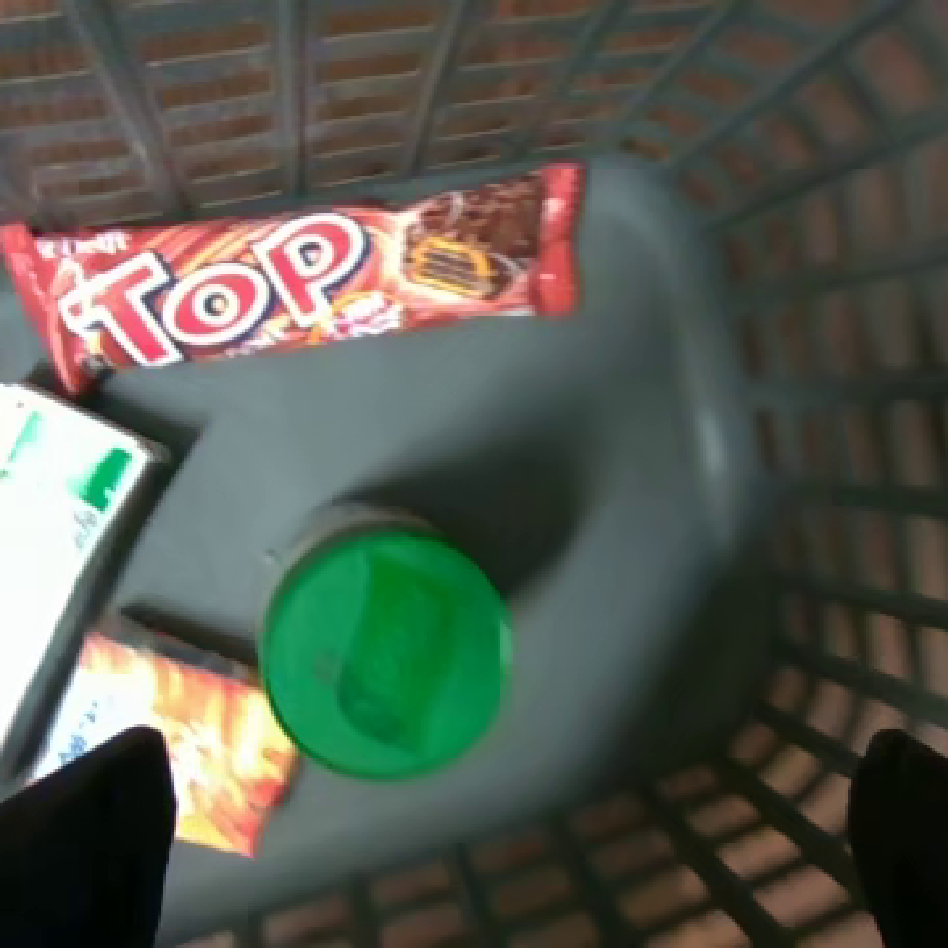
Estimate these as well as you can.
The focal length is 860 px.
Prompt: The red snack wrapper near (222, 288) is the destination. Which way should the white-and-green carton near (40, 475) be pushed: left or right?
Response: right

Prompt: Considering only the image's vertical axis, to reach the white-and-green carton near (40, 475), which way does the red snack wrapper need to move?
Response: down

